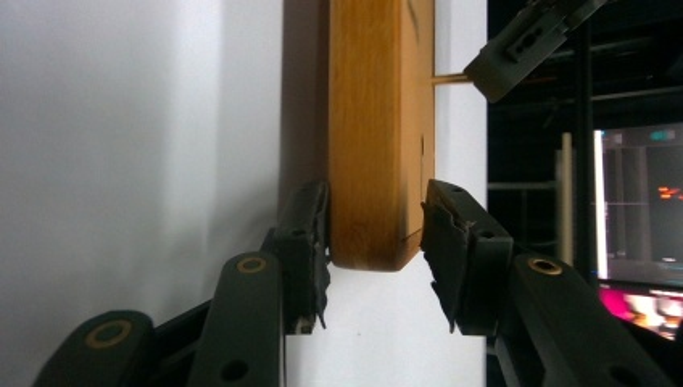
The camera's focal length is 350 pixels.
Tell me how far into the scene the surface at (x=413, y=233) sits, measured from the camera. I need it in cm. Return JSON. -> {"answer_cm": 10.9}
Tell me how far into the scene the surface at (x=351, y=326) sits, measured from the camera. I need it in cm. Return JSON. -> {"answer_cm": 16.5}
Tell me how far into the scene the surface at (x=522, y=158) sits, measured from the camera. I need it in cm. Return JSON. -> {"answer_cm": 183.8}
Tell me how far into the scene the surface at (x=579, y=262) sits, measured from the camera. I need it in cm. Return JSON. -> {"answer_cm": 135.4}
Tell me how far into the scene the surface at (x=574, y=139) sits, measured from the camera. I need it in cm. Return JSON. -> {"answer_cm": 136.1}
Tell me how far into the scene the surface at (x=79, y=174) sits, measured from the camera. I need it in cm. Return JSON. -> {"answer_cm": 7.0}
